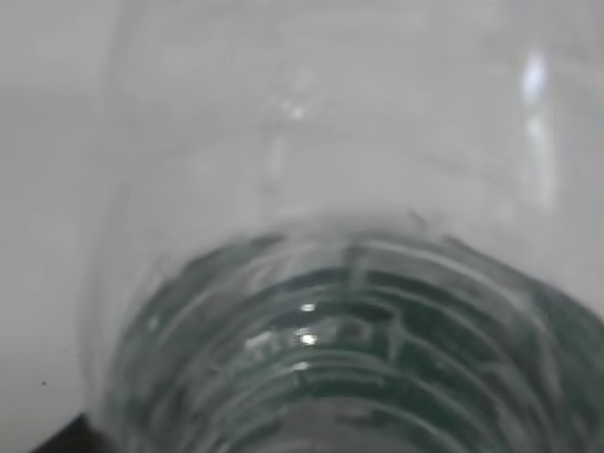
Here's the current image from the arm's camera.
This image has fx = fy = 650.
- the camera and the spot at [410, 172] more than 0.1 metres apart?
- yes
